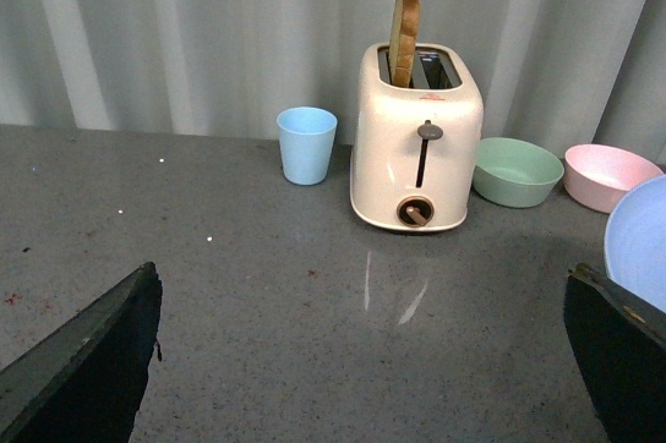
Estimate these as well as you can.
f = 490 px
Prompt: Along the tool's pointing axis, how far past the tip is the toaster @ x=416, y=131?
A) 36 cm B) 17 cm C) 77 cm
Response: A

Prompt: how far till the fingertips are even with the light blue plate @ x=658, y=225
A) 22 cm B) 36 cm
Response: A

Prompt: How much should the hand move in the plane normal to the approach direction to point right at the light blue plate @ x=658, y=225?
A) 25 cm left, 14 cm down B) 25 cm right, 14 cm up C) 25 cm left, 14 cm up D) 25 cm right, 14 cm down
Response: D

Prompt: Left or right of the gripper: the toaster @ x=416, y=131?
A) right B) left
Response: A

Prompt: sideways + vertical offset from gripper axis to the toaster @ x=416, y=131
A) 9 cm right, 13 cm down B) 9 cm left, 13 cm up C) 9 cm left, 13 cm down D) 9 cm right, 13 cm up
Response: A

